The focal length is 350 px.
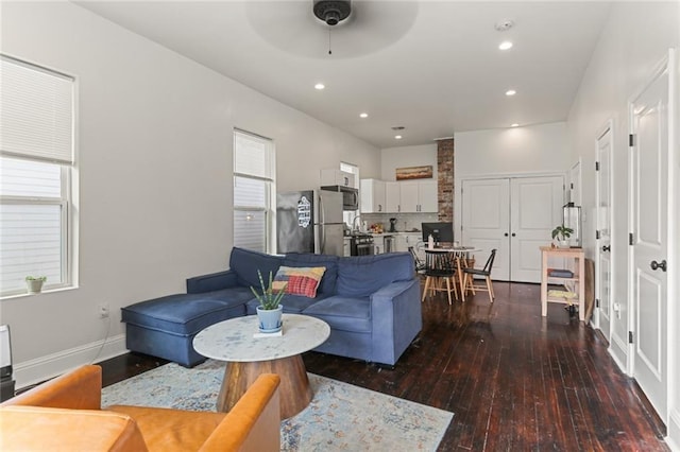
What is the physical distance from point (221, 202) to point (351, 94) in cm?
242

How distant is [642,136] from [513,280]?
4.98 meters

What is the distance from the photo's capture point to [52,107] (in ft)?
9.55

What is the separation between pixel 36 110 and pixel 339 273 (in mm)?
3007

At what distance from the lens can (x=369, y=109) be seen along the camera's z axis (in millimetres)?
5863

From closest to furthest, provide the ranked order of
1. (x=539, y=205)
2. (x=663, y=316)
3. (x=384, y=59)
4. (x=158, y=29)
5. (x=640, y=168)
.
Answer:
(x=663, y=316), (x=640, y=168), (x=158, y=29), (x=384, y=59), (x=539, y=205)

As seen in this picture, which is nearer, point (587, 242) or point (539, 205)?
point (587, 242)

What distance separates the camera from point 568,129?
6.25m

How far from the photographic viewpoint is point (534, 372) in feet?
9.36

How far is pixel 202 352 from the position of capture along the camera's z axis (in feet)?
7.02

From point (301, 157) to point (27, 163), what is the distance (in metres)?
3.74

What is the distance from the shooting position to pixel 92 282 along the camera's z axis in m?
3.13

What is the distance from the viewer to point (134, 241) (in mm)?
3463

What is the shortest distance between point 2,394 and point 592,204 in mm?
5462

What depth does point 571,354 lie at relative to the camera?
3223 mm

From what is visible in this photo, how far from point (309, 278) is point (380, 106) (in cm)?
331

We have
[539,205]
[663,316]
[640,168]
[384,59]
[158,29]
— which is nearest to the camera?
[663,316]

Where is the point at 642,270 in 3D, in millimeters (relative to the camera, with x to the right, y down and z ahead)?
(2119, 309, 2482)

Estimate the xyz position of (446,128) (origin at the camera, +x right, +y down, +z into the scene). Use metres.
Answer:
(2.14, -1.95, 7.11)

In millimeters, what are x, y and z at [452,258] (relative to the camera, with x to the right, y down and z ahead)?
(1800, 520, 5688)

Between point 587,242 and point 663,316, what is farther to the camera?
point 587,242

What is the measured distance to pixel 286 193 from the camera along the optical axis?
210 inches

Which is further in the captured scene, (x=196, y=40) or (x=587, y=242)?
(x=587, y=242)
